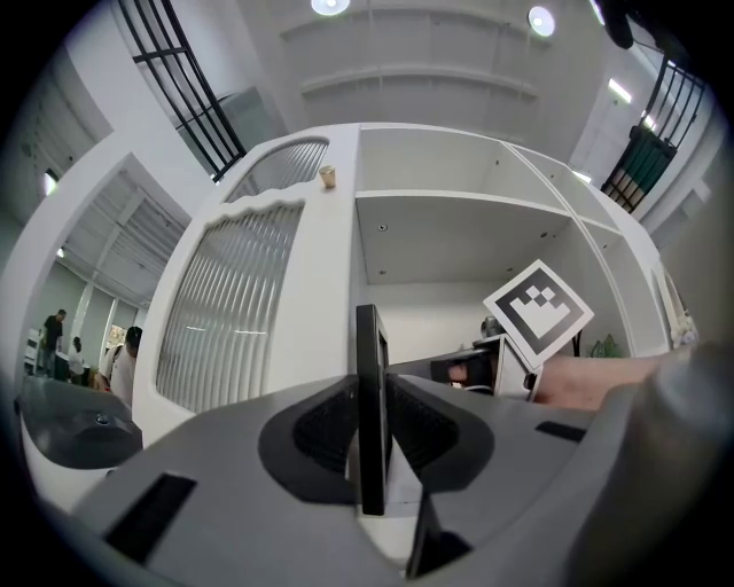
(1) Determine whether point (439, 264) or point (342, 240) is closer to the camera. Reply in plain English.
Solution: That's point (342, 240).
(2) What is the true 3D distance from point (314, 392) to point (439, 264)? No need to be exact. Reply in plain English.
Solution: I'd say 33 cm.
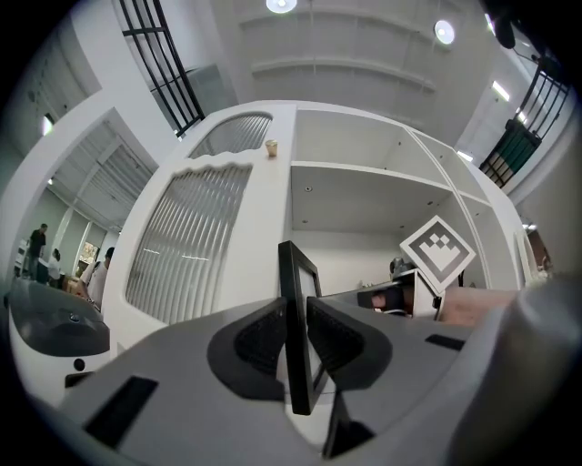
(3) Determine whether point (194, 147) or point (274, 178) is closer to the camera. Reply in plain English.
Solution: That's point (274, 178).
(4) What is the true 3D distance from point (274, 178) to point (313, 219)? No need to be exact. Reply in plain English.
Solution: I'd say 21 cm.
